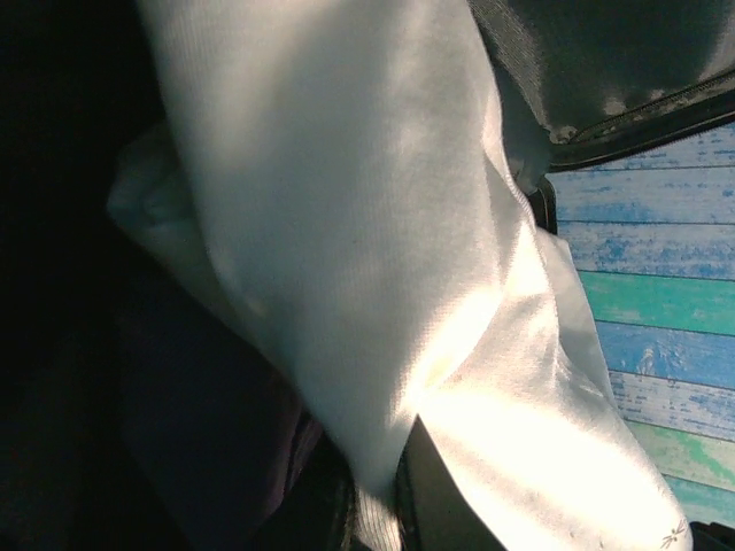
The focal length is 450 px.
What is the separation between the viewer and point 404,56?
0.10 meters

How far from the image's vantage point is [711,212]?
0.64m

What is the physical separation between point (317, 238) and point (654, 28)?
0.651ft

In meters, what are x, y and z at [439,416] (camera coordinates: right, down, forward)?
(0.016, 0.032, 0.104)

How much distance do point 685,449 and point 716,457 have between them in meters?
0.04

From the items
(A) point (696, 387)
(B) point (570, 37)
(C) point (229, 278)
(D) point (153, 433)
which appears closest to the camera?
(C) point (229, 278)

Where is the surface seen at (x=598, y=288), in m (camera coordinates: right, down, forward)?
(0.376, 0.021, 0.732)

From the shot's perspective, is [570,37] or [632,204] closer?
[570,37]

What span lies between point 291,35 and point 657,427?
0.84 m

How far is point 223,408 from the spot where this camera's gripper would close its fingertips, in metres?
0.04

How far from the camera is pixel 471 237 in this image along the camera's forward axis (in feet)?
0.32

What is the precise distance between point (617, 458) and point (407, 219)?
0.549 ft

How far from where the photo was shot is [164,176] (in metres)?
0.10

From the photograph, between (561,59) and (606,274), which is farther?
(606,274)

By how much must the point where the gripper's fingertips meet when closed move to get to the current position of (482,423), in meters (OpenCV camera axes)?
(0.029, 0.005, 0.022)

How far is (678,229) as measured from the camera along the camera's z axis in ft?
2.19

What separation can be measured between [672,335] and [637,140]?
499mm

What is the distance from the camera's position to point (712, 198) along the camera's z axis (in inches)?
25.20

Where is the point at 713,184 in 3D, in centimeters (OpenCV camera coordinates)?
(49.5, -13.2, 63.8)

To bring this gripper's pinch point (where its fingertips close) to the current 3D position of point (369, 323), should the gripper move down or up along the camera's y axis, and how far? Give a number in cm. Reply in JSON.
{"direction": "up", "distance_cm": 2.4}

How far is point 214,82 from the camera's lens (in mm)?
87

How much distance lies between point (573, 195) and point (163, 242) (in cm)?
74.9

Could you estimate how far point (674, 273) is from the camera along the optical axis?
676 millimetres

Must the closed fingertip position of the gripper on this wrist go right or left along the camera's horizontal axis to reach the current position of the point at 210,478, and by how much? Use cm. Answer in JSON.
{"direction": "left", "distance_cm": 4.2}

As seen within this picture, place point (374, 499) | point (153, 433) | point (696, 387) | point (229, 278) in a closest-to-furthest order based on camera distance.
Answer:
point (374, 499) < point (229, 278) < point (153, 433) < point (696, 387)

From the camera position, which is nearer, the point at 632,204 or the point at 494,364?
the point at 494,364

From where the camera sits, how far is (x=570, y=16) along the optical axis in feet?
0.56
